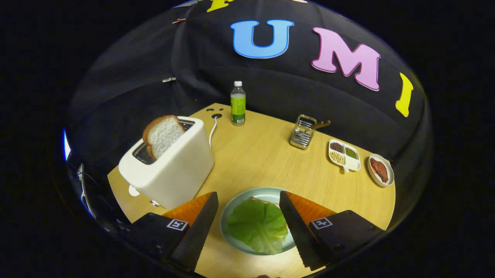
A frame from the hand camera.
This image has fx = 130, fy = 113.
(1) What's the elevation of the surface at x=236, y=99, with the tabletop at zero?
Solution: 14.0 centimetres
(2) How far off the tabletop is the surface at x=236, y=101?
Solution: 13.1 centimetres
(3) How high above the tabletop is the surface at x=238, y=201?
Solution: 2.4 centimetres
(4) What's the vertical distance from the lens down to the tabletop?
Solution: 31.1 centimetres
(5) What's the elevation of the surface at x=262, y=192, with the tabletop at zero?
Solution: 2.6 centimetres
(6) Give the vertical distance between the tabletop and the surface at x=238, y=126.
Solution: 0.0 centimetres
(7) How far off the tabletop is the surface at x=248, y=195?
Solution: 2.5 centimetres
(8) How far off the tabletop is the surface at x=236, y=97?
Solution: 14.9 centimetres
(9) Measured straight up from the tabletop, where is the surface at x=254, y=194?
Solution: 2.5 centimetres
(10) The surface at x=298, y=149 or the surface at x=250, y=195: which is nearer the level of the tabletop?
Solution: the surface at x=298, y=149
